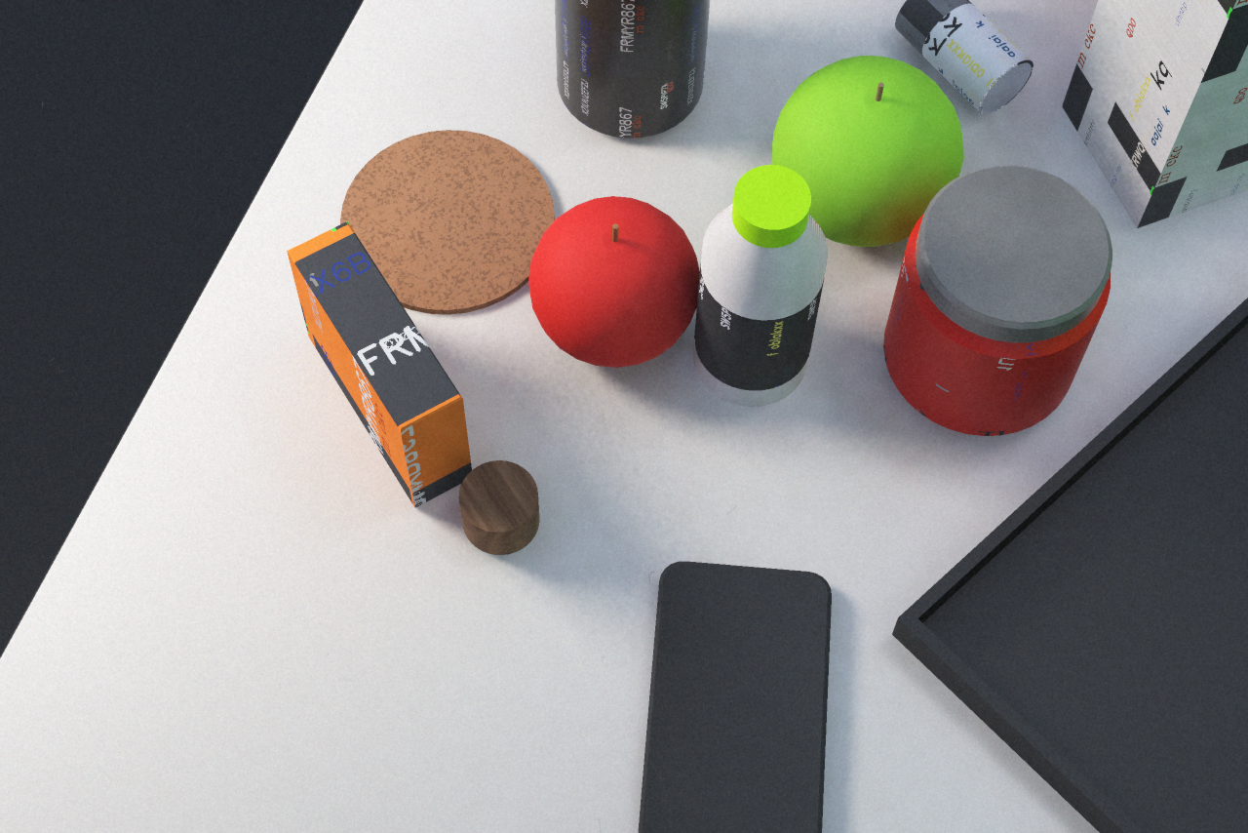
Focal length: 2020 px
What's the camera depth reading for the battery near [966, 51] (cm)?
93.1 cm
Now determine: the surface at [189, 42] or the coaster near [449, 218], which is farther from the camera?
The surface at [189, 42]
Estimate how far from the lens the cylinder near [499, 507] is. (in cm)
82.8 cm
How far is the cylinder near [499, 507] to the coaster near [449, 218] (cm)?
15.7 cm
